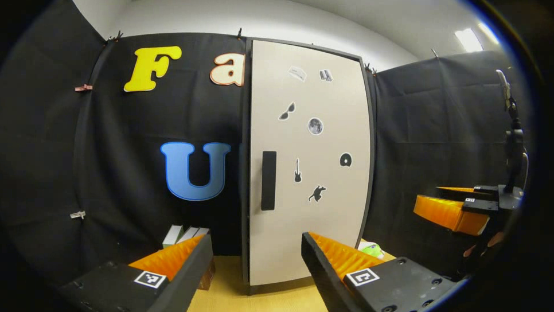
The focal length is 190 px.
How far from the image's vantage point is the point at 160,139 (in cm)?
69.2

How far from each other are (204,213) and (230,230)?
0.161m

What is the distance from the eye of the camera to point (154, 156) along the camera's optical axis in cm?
67.9

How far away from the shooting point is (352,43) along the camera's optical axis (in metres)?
1.087

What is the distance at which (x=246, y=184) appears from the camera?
1.376 ft

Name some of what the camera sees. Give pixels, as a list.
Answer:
- desk (231, 308)

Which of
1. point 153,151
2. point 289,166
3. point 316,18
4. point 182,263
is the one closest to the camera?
point 182,263

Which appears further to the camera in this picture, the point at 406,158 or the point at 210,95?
the point at 406,158

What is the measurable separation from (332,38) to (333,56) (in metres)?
0.893

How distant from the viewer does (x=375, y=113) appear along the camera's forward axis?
1.092 meters

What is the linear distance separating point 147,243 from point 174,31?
1.362 m

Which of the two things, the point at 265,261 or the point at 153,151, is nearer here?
the point at 265,261

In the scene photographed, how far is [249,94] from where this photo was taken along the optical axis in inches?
16.26

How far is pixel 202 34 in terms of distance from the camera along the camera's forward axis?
75.2cm

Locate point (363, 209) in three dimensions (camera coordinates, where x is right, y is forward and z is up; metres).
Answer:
(0.280, 0.516, -0.190)

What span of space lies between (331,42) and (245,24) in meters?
0.623

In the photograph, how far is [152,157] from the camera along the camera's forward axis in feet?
2.213

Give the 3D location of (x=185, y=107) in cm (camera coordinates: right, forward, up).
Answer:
(-41.4, 73.7, 25.3)
